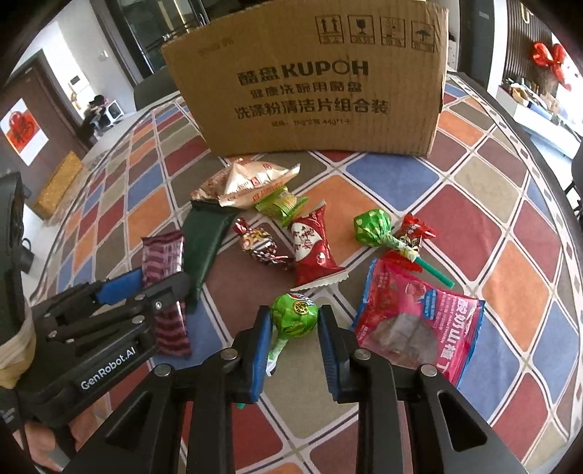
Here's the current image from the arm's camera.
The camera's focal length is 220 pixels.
Q: At what distance from the camera does the green lollipop at [296, 315] appear? Answer in a sentence.
A: The camera is separated from the green lollipop at [296, 315] by 0.108 m.
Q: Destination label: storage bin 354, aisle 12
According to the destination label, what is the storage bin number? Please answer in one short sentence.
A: The storage bin number is 354.
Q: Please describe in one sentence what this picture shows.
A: The picture shows a black two-jawed gripper over a multicoloured tiled-pattern table on which assorted wrapped sweets and snacks lie in front of a cardboard box.
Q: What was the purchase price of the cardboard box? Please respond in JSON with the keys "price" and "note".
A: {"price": null, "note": "The purchase price cannot be determined from the photograph."}
Q: Tell me the distance from the viewpoint to the brown cardboard box at [310, 83]. Answer in a sentence.
A: From the viewpoint of this photo, the brown cardboard box at [310, 83] is 0.138 m away.
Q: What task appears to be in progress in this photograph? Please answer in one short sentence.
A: A gripper appears to be picking up a green-wrapped sweet from a table.
